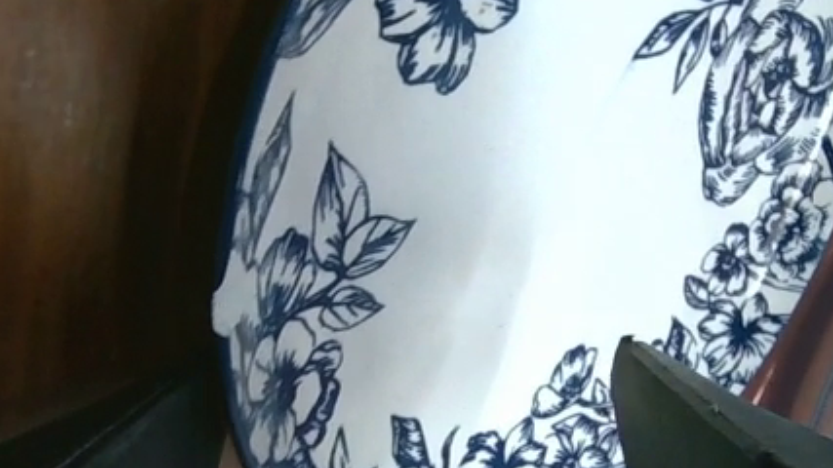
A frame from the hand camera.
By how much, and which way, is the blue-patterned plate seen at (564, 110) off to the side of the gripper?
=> 3.4 centimetres to the right
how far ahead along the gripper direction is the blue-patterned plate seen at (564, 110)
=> roughly 5.6 centimetres
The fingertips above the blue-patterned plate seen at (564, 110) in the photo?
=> no
